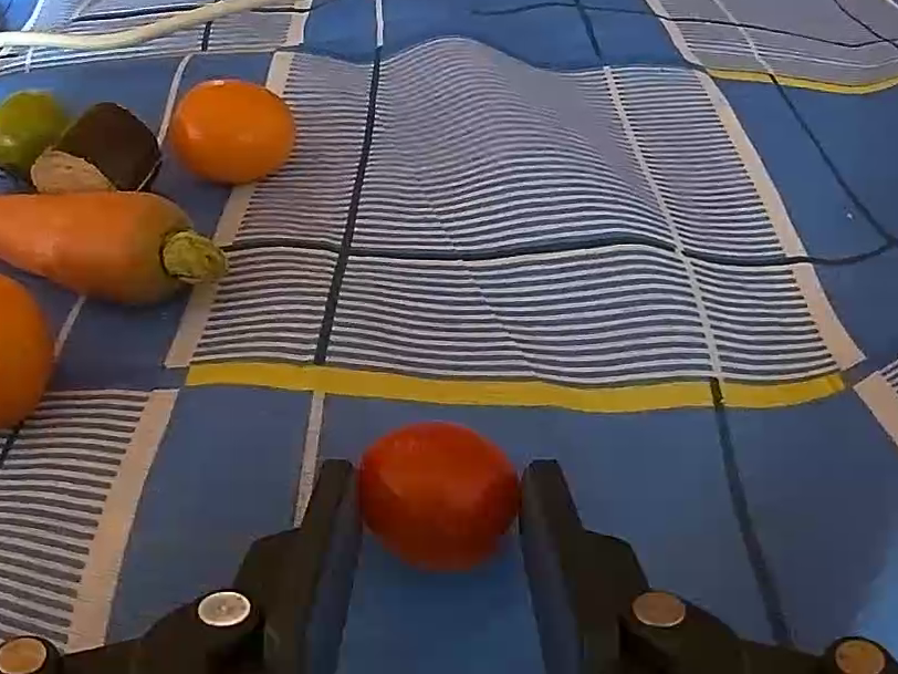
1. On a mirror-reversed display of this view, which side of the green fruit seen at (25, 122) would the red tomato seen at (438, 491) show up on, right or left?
left
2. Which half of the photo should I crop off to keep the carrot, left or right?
right
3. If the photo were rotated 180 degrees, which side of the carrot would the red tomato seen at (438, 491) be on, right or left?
left
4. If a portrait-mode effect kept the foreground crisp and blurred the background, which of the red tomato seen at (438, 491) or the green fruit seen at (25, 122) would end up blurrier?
the green fruit
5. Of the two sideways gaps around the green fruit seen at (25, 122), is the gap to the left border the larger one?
no
